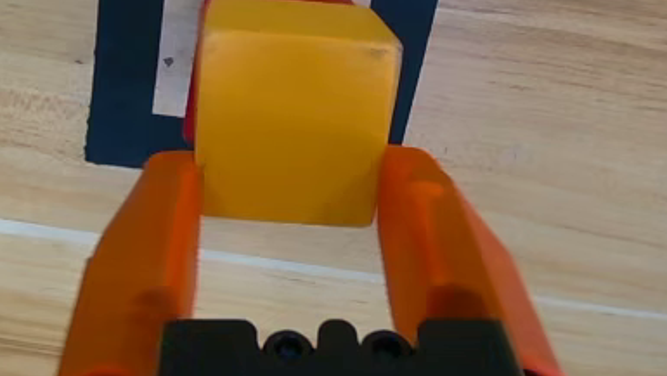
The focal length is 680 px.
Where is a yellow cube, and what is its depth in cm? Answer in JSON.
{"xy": [297, 75], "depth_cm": 13.8}
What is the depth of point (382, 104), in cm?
14.0
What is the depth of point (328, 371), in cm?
7.7
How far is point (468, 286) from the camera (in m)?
0.101
